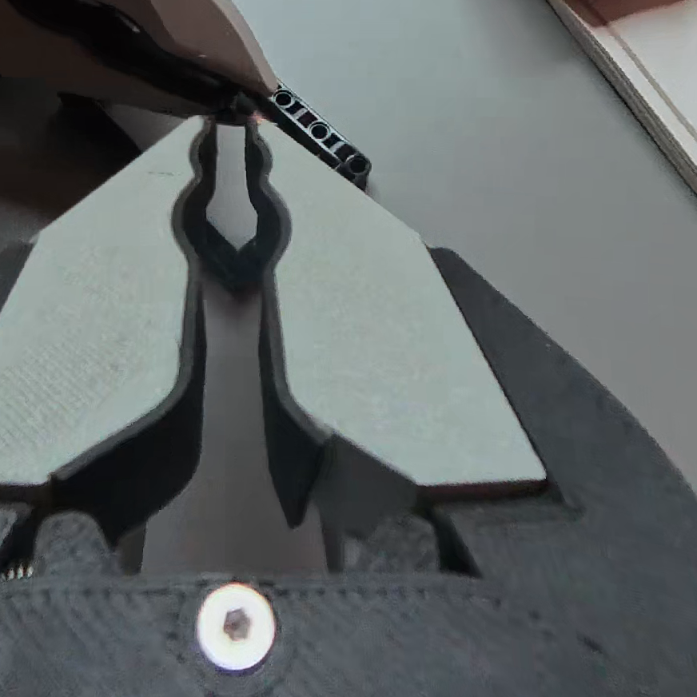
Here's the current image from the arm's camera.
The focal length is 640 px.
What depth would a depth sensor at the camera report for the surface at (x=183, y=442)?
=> about 79 mm
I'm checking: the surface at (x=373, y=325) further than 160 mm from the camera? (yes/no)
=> no
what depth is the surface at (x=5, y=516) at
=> about 62 mm
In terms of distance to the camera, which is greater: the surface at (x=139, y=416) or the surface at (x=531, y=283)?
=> the surface at (x=531, y=283)
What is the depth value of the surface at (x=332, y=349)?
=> about 82 mm
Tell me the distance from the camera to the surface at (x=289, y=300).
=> about 87 mm
